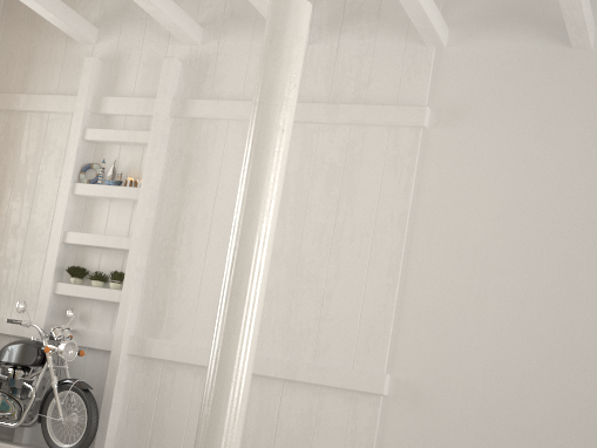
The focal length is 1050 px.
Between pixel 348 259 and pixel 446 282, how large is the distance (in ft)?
2.73

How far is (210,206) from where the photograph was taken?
9.42 m

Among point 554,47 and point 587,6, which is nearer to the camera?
point 587,6

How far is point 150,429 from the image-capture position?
9133 millimetres

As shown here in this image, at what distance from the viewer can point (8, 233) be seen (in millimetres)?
10103

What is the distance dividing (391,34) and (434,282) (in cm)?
219

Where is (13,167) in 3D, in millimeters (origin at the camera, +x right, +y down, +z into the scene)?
(-2845, -574, 10253)

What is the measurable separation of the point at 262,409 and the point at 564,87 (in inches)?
141

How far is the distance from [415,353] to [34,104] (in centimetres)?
453

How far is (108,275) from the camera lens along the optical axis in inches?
379

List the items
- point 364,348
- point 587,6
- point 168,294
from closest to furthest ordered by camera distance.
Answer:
point 587,6
point 364,348
point 168,294

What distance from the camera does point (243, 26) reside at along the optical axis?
971 cm

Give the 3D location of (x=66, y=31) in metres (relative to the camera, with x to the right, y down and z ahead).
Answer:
(-2.22, -1.85, 9.93)

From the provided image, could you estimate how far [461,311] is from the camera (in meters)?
8.49

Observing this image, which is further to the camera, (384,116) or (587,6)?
(384,116)

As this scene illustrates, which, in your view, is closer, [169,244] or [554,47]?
[554,47]

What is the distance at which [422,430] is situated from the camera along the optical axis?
27.5ft

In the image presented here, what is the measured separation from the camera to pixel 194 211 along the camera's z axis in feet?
31.1

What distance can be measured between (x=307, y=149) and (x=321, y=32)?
107cm

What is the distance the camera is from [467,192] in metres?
8.69

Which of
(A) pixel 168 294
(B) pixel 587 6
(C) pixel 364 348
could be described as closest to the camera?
(B) pixel 587 6

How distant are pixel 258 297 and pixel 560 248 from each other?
361 cm

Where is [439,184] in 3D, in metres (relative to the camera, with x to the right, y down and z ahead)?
(1.14, -0.32, 8.79)
